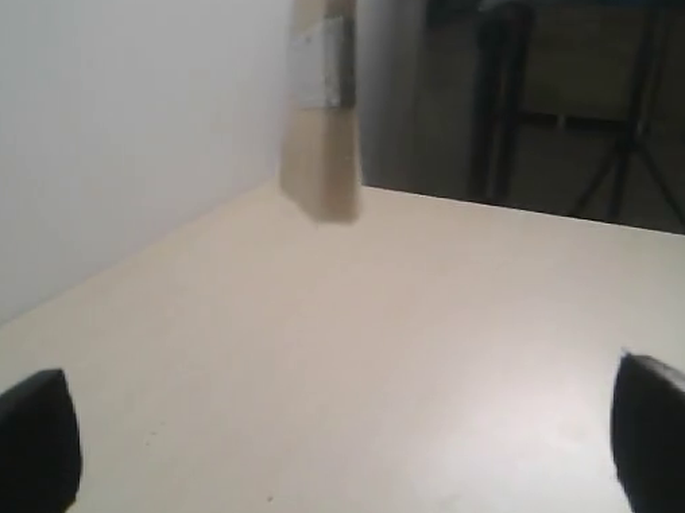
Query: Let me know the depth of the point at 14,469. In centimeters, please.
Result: Estimated at 9.9 centimeters.
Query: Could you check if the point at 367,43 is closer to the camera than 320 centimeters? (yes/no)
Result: Yes
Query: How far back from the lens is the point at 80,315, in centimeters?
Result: Maybe 64.8 centimeters.
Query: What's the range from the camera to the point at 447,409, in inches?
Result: The point at 447,409 sits about 20.5 inches away.
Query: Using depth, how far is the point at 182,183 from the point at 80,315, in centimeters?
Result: About 24.4 centimeters.
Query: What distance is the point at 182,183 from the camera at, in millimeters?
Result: Around 834 millimeters.
